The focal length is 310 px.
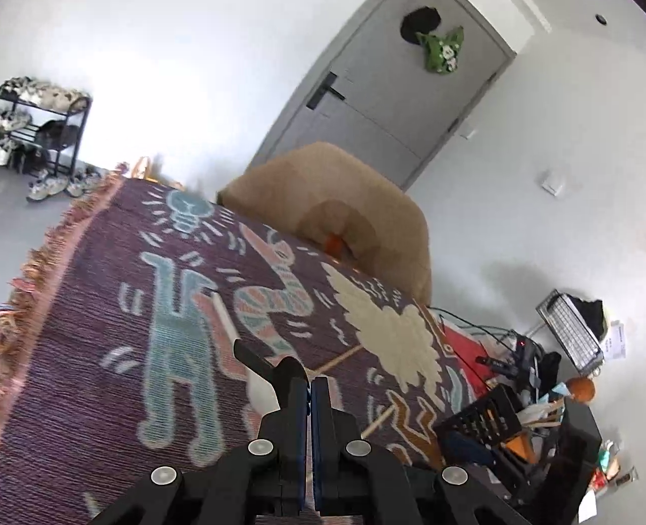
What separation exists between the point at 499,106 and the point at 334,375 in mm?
1776

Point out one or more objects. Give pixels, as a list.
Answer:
- black fork (253, 358)

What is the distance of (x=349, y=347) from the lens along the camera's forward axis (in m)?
0.416

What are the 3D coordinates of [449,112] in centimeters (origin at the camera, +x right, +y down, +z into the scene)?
(75.9, -91.9, 160.8)

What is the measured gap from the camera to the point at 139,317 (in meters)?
0.251

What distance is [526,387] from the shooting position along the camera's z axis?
1.842ft

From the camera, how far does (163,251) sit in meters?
0.339

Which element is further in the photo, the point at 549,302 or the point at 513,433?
the point at 549,302

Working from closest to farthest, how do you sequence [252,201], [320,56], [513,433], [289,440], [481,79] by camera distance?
[289,440]
[513,433]
[252,201]
[320,56]
[481,79]

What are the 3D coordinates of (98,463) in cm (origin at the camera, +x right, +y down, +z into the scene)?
(-15.3, 13.1, 13.6)

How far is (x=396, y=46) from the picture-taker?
4.395 ft

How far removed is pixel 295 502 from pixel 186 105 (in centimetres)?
173.1

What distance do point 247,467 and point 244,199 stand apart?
64.5 centimetres

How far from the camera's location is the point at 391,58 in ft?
4.541

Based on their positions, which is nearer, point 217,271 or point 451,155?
point 217,271

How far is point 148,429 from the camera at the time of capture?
0.592 feet

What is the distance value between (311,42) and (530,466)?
67.82 inches

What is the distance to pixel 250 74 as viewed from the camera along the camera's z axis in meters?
1.343
